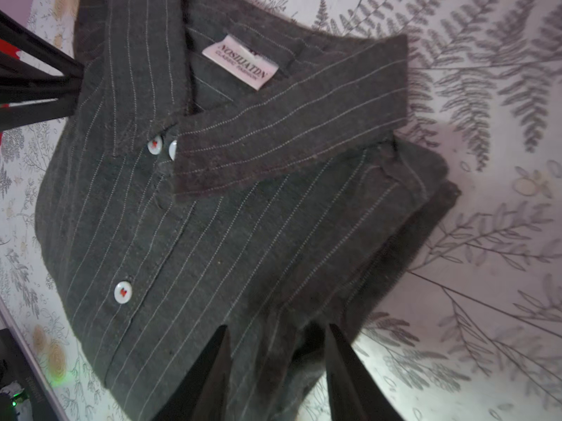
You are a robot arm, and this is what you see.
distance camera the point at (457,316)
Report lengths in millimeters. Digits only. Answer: 108
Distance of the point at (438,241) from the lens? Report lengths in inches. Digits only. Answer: 4.4
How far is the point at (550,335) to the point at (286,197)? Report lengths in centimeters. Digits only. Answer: 11.7
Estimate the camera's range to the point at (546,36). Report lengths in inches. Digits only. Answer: 3.8
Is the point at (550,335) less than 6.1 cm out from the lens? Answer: no
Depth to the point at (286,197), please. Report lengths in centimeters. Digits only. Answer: 11.0
